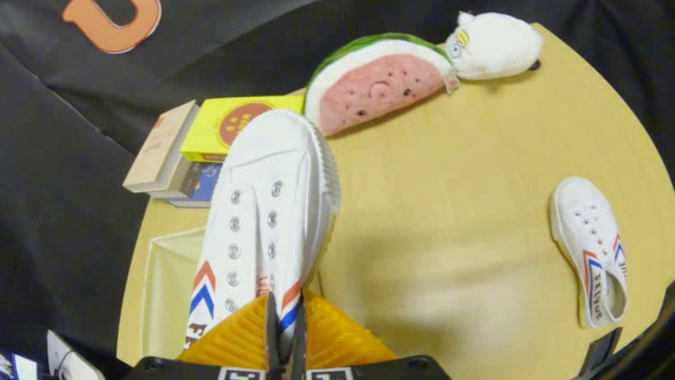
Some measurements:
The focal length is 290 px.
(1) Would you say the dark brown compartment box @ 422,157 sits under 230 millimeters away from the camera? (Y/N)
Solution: Not in frame
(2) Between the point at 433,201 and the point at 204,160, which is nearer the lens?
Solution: The point at 433,201
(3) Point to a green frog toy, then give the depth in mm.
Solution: Not found
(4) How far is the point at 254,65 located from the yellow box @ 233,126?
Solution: 278 millimeters
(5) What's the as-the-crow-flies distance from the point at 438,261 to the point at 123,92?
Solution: 1030 millimeters
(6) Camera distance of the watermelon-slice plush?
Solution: 456 millimeters
